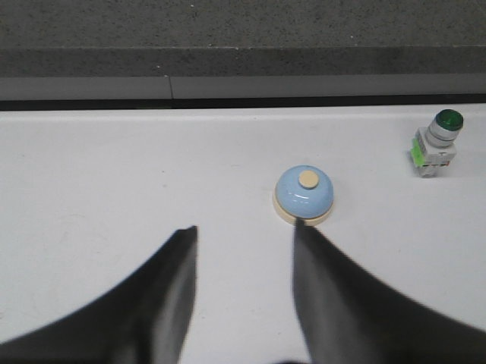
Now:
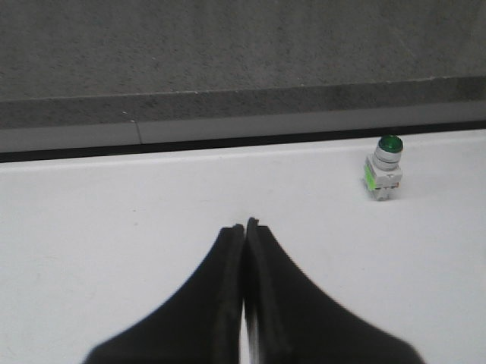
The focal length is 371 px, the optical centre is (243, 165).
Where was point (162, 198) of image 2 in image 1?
[195, 160]
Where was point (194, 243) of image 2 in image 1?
[227, 211]
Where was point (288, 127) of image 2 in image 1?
[332, 90]
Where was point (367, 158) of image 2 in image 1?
[419, 132]
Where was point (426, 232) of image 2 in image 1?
[474, 217]
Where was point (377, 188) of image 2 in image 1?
[424, 165]
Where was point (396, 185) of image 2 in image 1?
[446, 163]
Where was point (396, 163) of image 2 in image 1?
[451, 141]
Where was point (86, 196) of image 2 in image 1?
[119, 152]
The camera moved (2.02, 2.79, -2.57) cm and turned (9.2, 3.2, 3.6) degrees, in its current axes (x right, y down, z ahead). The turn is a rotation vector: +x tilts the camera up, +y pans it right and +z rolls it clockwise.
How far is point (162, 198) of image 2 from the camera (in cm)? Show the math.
Same point in image 1: (195, 160)
Lens distortion: small
With the camera's turn undone = (195, 160) rotated by (-9.2, -3.2, -3.6) degrees = (175, 224)
Disparity in y = 224 - 198 = 26 px
Pixels from centre = 224 - 165 = 59 px
Depth = (focal length × move down - pixels from centre × move ahead) / disparity = (371 × 2.79 - 59 × (-2.57)) / 26 = (1035.09 - (-151.63)) / 26 = 1186.72 / 26 = 45.6 cm
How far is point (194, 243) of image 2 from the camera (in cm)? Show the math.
Same point in image 1: (227, 211)
Lens distortion: small
With the camera's turn undone = (227, 211) rotated by (-9.2, -3.2, -3.6) degrees = (210, 275)
Disparity in y = 275 - 243 = 32 px
Pixels from centre = 275 - 165 = 110 px
Depth = (focal length × move down - pixels from centre × move ahead) / disparity = (371 × 2.79 - 110 × (-2.57)) / 32 = (1035.09 - (-282.7)) / 32 = 1317.79 / 32 = 41.2 cm
